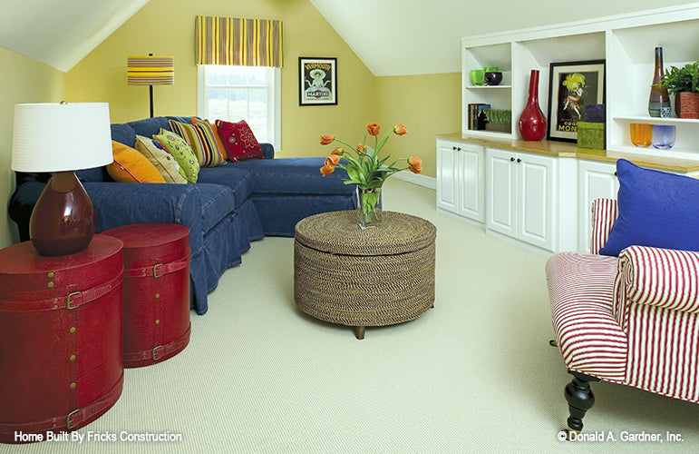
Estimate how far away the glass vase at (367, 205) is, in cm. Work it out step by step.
Opposite edges: (368, 189), (368, 228)
Physical size ≈ 19.3 cm
Size in the image = 228 - 189 = 39 px
Focal length ≈ 600 px
Distance from the camera = focal length * physical size / size in the image = 600 * 19.3 / 39 = 296.9 cm
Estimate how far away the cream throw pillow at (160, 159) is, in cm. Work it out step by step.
Opposite edges: (137, 135), (182, 183)
Physical size ≈ 38.6 cm
Size in the image = sqrt((182 - 137)^2 + (183 - 135)^2) = 66 px
Distance from the camera = focal length * physical size / size in the image = 600 * 38.6 / 66 = 350.9 cm
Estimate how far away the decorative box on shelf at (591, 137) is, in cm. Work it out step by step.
Opposite edges: (576, 135), (605, 135)
Physical size ≈ 19.6 cm
Size in the image = 605 - 576 = 29 px
Distance from the camera = focal length * physical size / size in the image = 600 * 19.6 / 29 = 405.5 cm
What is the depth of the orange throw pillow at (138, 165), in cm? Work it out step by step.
Opposite edges: (106, 166), (165, 181)
Physical size ≈ 32.6 cm
Size in the image = sqrt((165 - 106)^2 + (181 - 166)^2) = 61 px
Distance from the camera = focal length * physical size / size in the image = 600 * 32.6 / 61 = 320.7 cm
